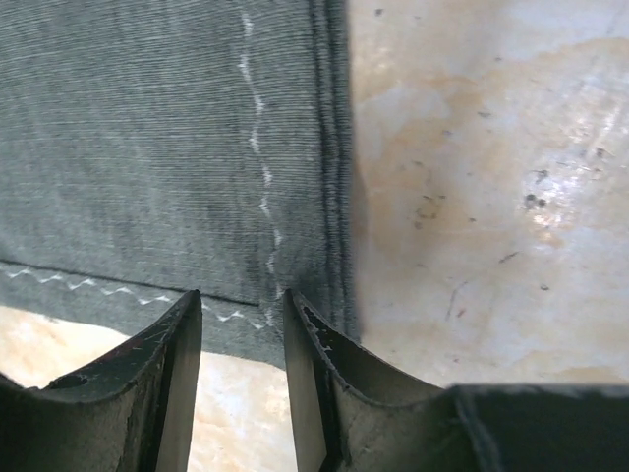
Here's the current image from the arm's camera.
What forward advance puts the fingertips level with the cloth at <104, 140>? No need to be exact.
About 6 centimeters.
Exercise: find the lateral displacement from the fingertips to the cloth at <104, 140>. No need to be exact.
Left 5 centimeters.
